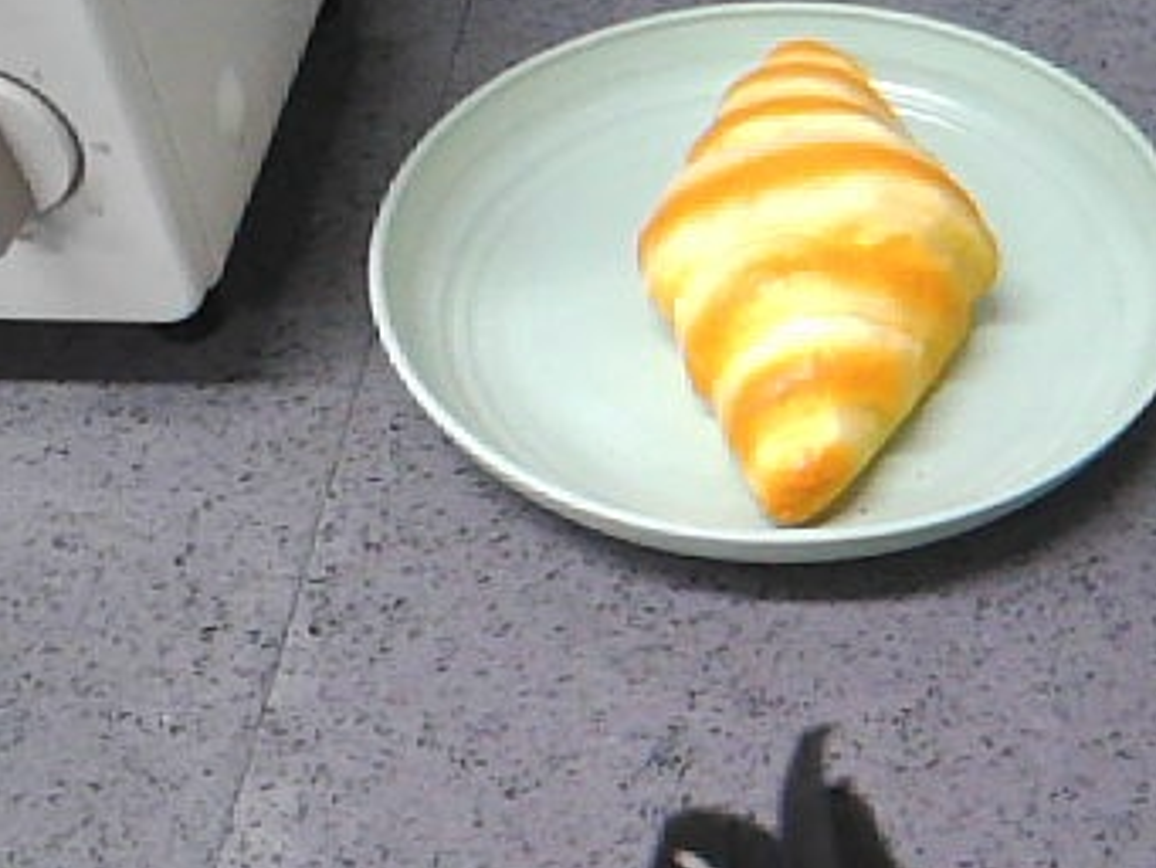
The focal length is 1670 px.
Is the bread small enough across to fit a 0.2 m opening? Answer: yes
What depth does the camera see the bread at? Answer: about 0.367 m
